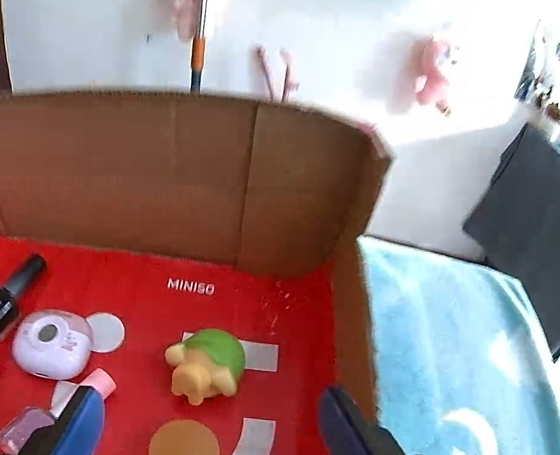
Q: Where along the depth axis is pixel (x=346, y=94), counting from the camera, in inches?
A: It's about 44.3 in away.
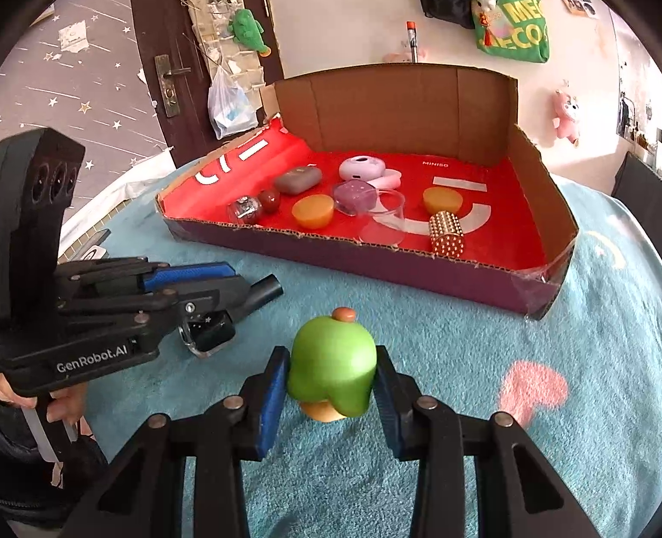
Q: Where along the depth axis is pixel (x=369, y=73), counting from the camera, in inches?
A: It's about 11.2 in away.
